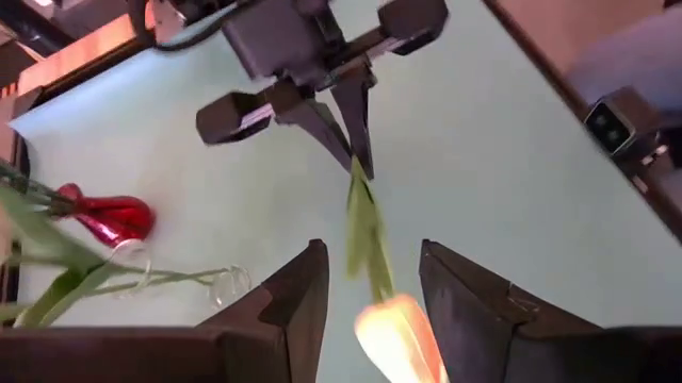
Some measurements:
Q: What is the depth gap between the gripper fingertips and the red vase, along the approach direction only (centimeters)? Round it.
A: about 28 centimetres
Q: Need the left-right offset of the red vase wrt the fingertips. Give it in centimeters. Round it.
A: left 28 centimetres
